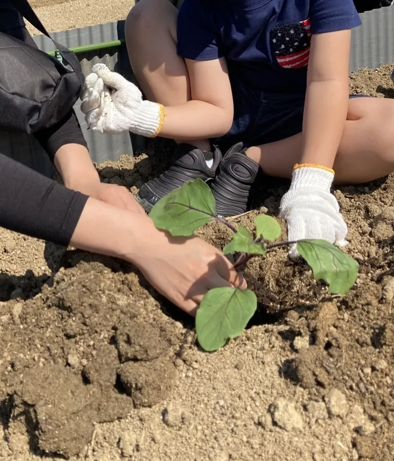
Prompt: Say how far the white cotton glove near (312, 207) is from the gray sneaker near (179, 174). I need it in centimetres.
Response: about 28.4 cm

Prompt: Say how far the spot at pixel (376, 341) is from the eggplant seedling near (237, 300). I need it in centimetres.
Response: about 18.1 cm

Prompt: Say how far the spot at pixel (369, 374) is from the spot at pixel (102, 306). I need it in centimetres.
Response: about 34.7 cm

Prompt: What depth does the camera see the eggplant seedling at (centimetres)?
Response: about 93.2 cm

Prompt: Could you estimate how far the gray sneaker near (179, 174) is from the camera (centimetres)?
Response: about 132.2 cm

